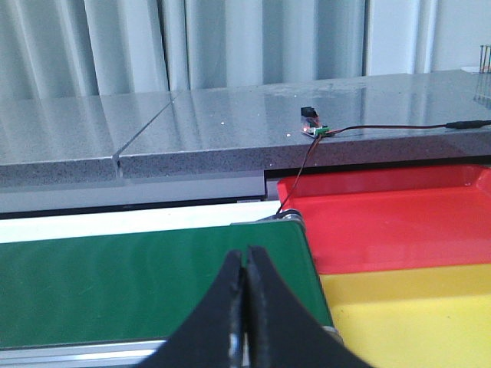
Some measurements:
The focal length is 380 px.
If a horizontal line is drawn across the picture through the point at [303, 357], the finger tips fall above it.
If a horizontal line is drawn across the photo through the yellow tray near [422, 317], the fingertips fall above it.
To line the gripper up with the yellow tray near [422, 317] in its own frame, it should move 16.2 centimeters right and 17.7 centimeters down.
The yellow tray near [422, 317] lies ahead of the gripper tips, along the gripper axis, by 18.8 centimeters.
